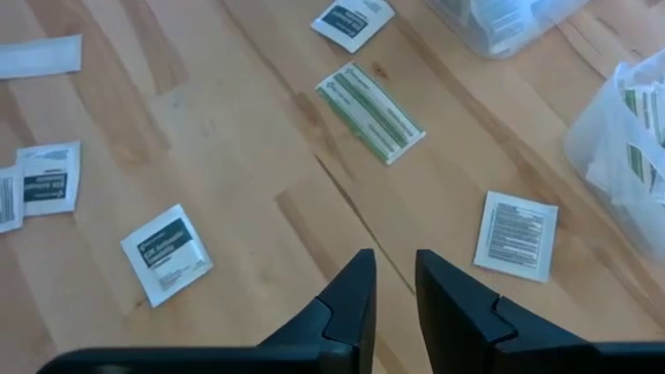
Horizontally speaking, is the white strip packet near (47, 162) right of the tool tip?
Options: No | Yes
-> No
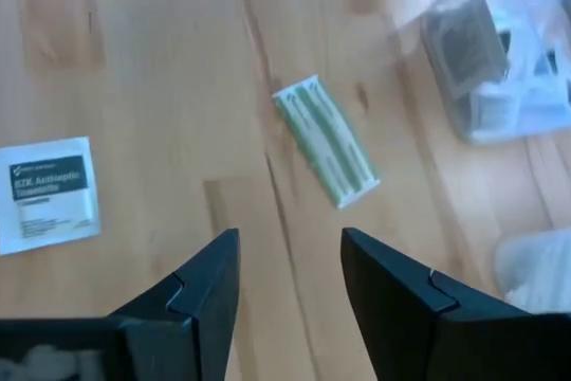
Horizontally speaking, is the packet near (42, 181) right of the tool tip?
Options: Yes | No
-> No
